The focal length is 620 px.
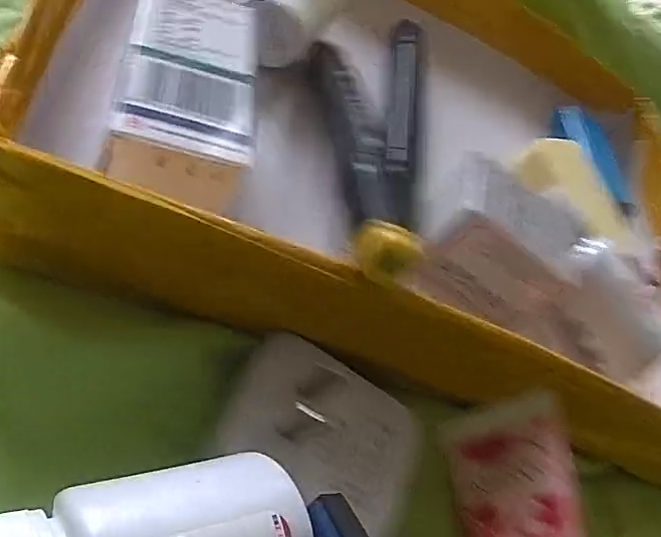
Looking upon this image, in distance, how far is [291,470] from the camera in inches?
5.39

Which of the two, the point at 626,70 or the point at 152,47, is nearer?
the point at 152,47

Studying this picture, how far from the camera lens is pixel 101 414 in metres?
0.128

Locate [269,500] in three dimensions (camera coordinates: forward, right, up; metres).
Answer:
(0.104, -0.010, -0.041)

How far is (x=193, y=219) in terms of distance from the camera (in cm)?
12.3

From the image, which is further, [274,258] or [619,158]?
[619,158]

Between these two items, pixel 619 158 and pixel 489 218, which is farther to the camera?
pixel 619 158

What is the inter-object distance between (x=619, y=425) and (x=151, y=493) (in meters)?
0.155

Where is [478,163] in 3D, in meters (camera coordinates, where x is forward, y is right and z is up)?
(0.198, 0.050, 0.034)

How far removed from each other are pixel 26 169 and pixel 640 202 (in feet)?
1.076

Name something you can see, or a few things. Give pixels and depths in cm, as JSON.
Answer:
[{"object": "red-and-white tube", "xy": [520, 500], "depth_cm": 16.0}, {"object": "white plug adapter", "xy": [319, 420], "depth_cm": 14.7}, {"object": "yellow tray", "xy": [169, 269], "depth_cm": 13.5}]

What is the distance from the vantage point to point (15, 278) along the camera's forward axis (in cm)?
13.3

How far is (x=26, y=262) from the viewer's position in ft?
0.436

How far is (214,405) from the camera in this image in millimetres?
145

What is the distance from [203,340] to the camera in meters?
0.148

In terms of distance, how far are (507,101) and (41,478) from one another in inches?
11.09

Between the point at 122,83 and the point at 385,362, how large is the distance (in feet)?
0.322

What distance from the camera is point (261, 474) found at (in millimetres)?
109
